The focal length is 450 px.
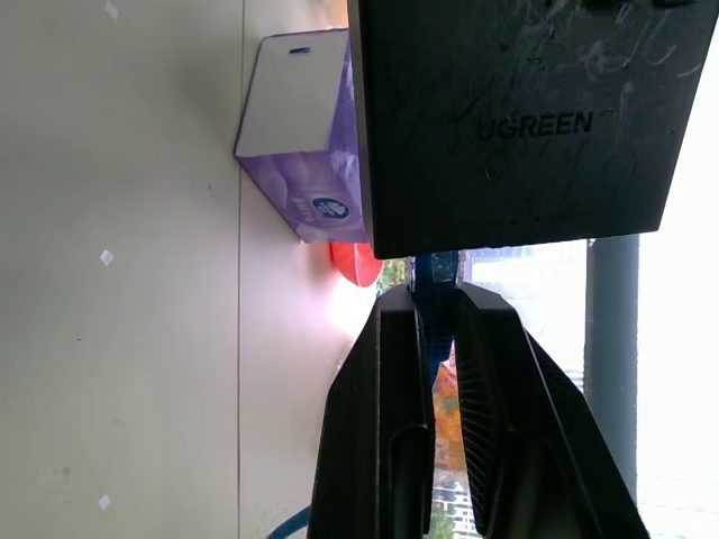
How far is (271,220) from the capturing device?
0.328 m

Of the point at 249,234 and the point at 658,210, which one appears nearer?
the point at 658,210

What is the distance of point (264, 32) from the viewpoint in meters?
0.317

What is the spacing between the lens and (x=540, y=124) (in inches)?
2.68

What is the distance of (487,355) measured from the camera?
0.224 feet

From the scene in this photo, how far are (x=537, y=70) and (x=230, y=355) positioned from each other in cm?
24.7

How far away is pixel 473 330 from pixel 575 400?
18mm

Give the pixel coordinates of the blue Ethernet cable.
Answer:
[437, 276]

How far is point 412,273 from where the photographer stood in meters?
0.087

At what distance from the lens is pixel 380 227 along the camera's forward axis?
75 millimetres

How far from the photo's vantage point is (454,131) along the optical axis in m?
0.068

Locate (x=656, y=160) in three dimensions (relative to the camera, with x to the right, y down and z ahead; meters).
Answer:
(0.049, -0.018, 0.071)

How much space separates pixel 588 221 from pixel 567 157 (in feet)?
0.040

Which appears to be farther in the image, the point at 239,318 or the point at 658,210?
the point at 239,318

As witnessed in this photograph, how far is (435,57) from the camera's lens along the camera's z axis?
0.063m

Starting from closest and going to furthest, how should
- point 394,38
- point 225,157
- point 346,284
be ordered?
point 394,38 < point 225,157 < point 346,284

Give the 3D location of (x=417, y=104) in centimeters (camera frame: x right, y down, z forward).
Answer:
(1.0, -2.5, 6.6)

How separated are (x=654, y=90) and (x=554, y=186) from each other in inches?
0.76
